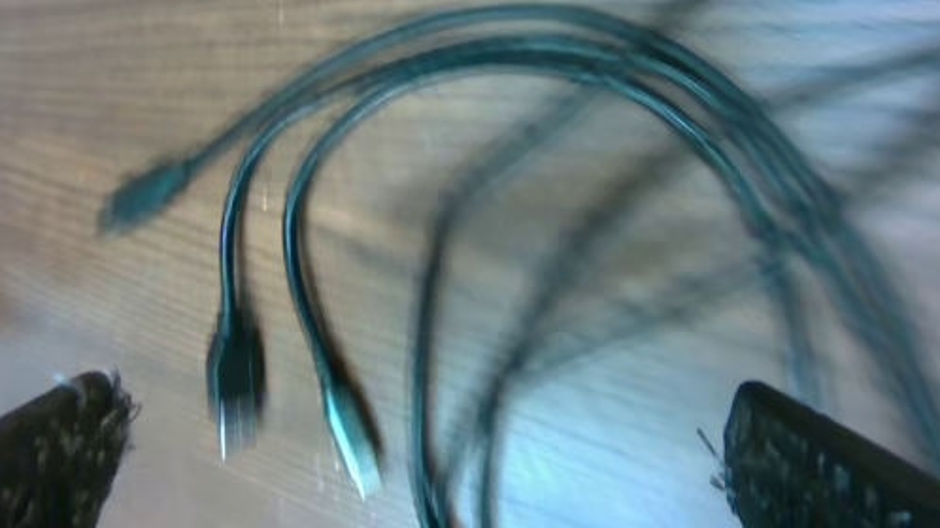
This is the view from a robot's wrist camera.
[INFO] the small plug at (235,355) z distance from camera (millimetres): 188
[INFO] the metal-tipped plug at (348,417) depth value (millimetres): 175
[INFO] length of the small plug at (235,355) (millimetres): 43
